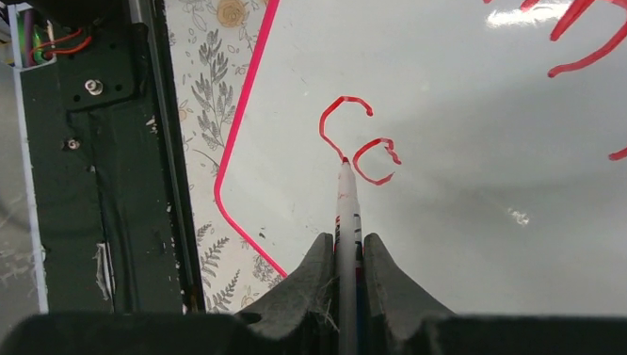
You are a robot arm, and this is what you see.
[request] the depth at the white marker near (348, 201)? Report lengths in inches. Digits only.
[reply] 6.1
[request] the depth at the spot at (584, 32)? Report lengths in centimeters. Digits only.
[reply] 13.9
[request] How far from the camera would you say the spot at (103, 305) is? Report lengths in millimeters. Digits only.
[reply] 360
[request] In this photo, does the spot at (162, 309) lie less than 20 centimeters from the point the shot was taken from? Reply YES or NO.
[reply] NO
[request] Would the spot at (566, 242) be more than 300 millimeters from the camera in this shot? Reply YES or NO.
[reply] NO
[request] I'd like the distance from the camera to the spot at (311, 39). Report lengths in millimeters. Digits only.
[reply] 218
